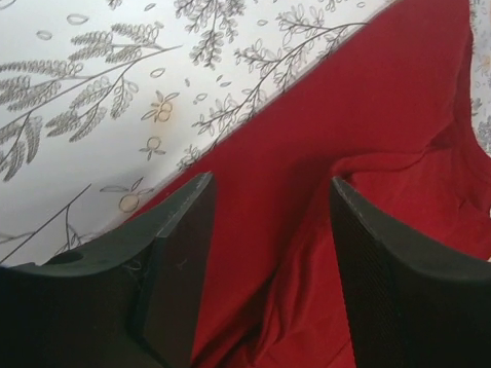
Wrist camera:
Q1. How far away from the viewer does the red cloth at 383,141 sit?
A) 25 centimetres
B) 51 centimetres
A1. A

Q2. How far must I translate sideways so my jaws align with the red cloth at 383,141?
A) left 7 centimetres
B) right 7 centimetres
A2. B

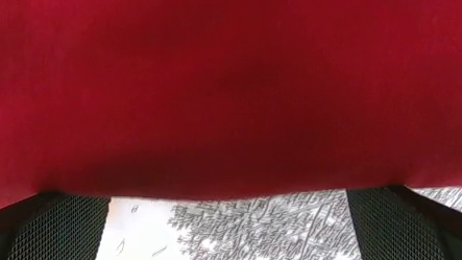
Q3. How far away from the viewer does the red shirt at 232,19 sit?
A) 11 centimetres
B) 8 centimetres
C) 15 centimetres
A3. A

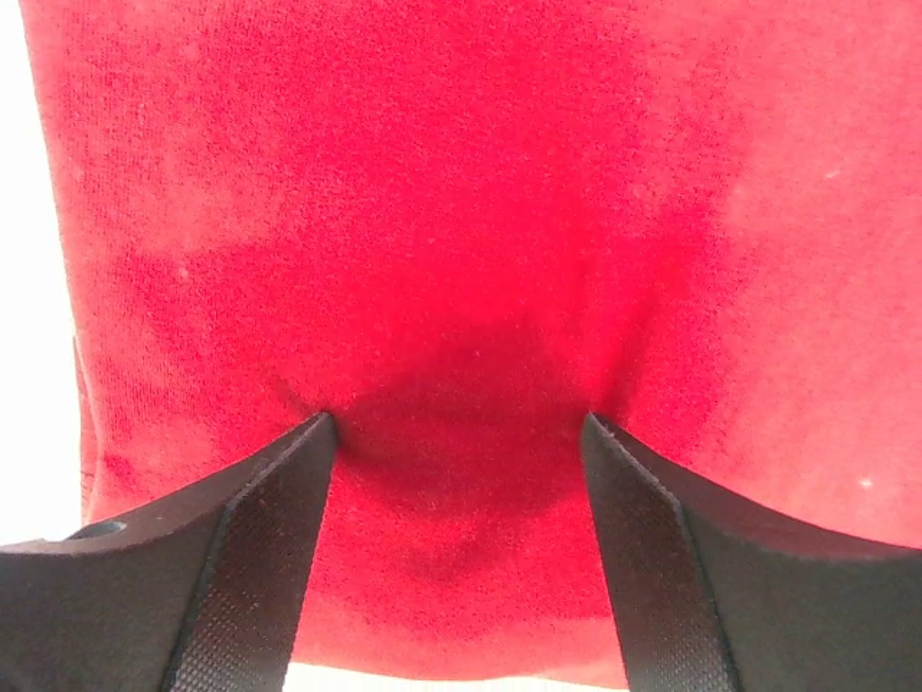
Q4. How far away from the viewer does the cloth at 461,216 sit?
A) 8 centimetres
B) 5 centimetres
C) 13 centimetres
D) 21 centimetres
A4. C

